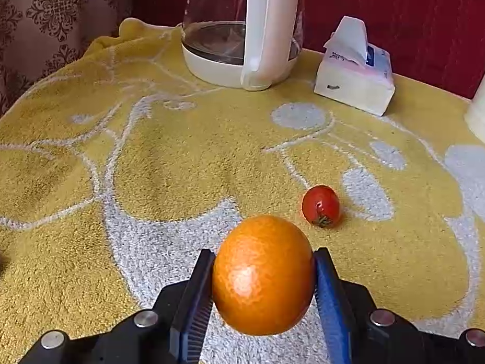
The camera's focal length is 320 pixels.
To grasp the small red tomato at pixel (320,206), the gripper must open about 28 millimeters.
In the depth comparison of the tissue pack at pixel (355,71) and the yellow towel at pixel (58,170), the closer one is the yellow towel.
